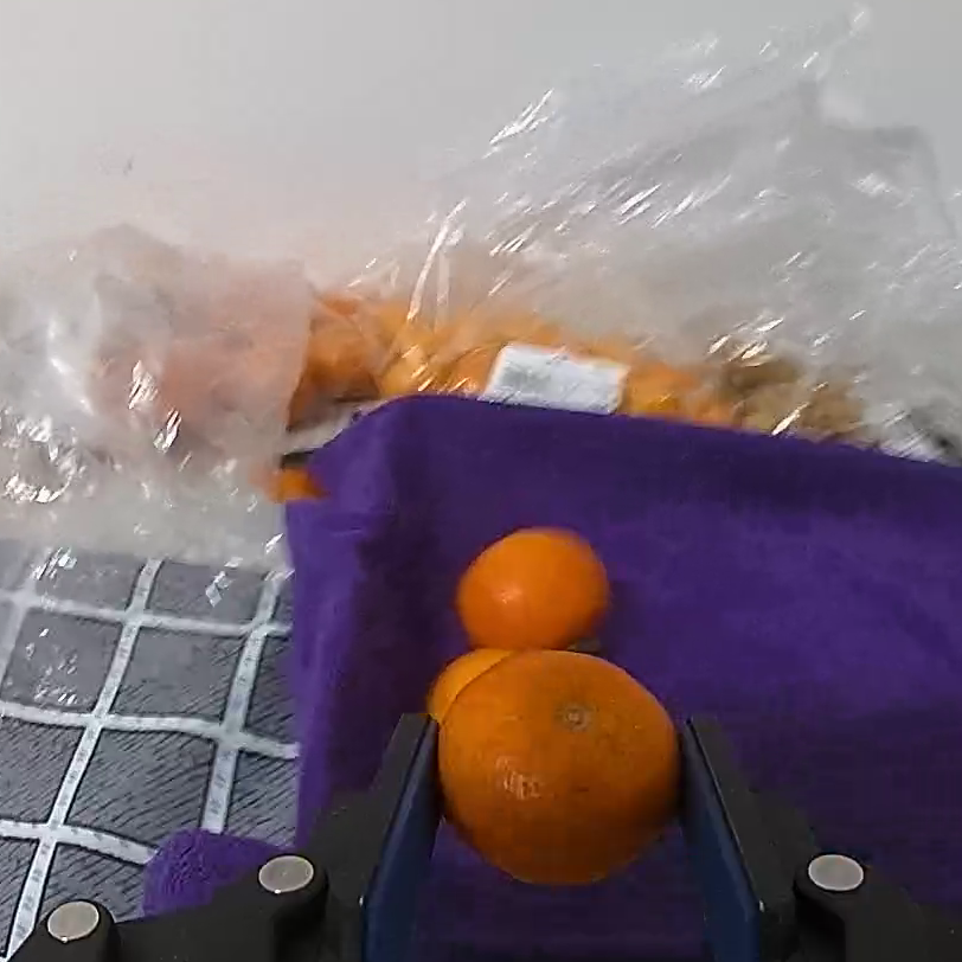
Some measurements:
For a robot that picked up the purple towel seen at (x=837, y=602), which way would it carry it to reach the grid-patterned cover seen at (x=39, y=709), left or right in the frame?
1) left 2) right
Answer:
1) left
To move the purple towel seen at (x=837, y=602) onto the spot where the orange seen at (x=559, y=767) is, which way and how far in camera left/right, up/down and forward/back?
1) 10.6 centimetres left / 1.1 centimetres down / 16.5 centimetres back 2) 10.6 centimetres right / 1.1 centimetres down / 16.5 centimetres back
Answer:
1) 10.6 centimetres left / 1.1 centimetres down / 16.5 centimetres back
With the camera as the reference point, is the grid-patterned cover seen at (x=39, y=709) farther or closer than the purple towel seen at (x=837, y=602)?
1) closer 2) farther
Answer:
1) closer
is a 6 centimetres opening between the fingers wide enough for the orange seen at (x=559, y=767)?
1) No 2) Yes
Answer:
2) Yes
